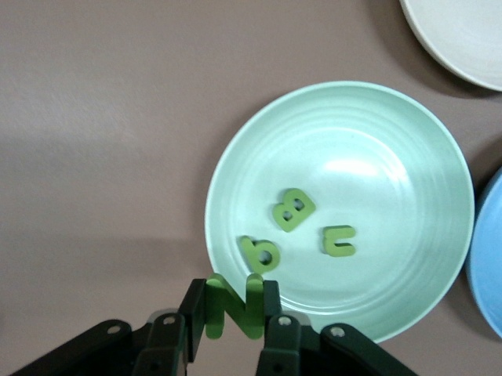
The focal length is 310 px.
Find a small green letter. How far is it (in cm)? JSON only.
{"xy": [296, 207], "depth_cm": 23.5}
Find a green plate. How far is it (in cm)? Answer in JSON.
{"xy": [366, 256], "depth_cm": 24.5}
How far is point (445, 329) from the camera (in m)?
0.26
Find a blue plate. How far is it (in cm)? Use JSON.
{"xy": [485, 254], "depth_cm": 24.7}
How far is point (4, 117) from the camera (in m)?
0.22
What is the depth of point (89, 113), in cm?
22.3
